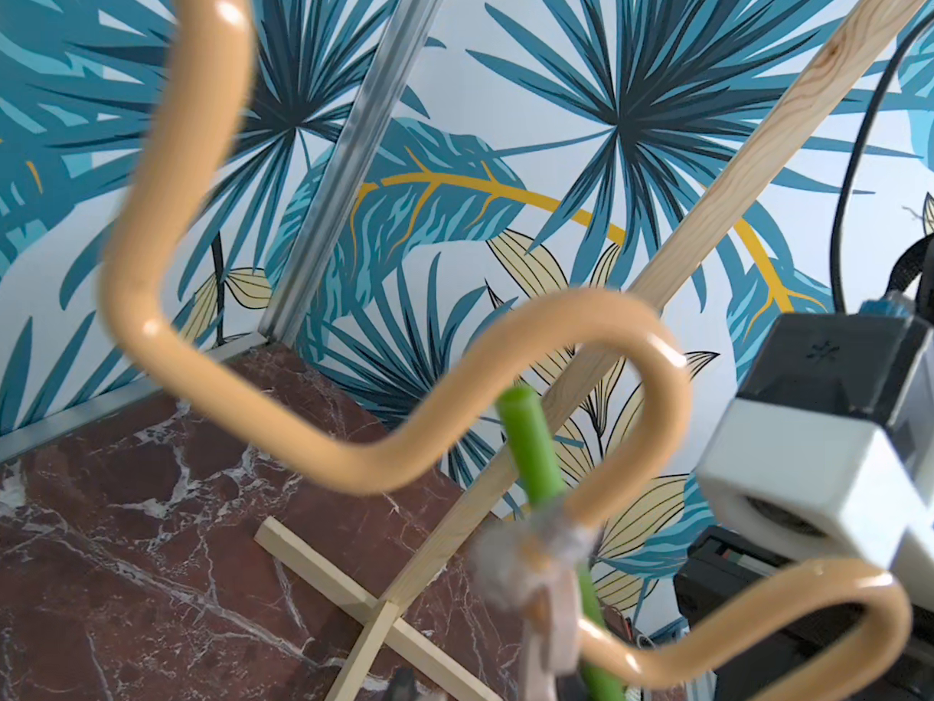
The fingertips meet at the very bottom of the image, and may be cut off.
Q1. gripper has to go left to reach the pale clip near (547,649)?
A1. Nope

